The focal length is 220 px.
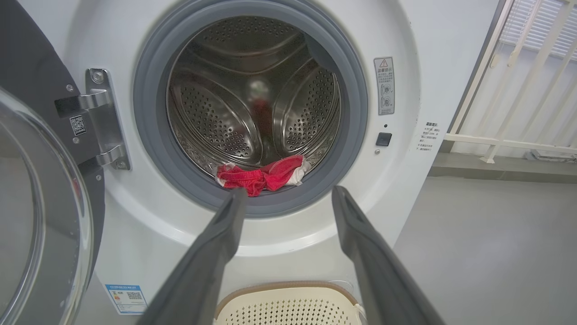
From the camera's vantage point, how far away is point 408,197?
39.2 centimetres

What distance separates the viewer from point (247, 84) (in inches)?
24.11

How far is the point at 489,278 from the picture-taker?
0.695 m

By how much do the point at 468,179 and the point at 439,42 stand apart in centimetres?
144.9

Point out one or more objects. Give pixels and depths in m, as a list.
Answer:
- bright red clothes [266, 177]: 0.430 m

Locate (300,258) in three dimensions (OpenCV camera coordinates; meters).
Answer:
(0.023, 0.168, 0.434)

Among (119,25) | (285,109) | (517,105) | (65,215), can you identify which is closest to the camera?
(65,215)

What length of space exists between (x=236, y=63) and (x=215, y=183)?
35.3cm

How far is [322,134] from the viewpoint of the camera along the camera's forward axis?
68.7 centimetres

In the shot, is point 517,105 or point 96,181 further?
point 517,105

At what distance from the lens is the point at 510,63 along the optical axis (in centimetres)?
119.3

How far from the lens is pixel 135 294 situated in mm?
435

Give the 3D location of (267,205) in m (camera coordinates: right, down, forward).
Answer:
(-0.039, 0.056, 0.388)

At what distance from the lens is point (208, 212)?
1.241 ft

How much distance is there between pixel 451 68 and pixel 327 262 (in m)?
0.390

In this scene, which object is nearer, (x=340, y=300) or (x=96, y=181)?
(x=96, y=181)

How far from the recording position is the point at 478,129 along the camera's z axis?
55.11 inches

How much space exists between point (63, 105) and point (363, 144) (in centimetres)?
38.1
